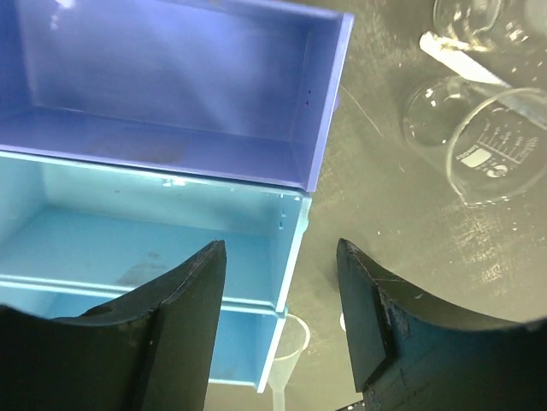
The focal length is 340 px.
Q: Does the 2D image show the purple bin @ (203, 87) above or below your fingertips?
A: above
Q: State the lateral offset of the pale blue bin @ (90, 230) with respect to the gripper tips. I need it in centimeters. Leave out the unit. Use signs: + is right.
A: -12.6
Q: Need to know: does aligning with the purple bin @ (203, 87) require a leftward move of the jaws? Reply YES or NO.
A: YES
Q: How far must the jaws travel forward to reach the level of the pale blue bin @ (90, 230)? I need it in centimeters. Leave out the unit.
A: 4.7
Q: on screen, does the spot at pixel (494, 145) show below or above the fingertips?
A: above
